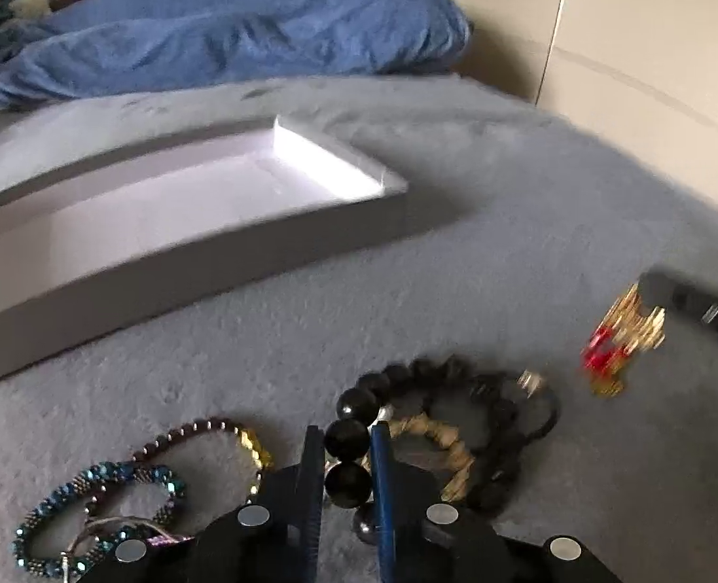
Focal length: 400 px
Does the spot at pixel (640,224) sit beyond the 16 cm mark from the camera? yes
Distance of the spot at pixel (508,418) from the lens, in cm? approximately 15.1 cm
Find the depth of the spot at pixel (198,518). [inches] approximately 4.4 in
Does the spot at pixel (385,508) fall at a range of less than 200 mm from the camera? yes
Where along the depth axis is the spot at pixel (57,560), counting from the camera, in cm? approximately 8.6 cm
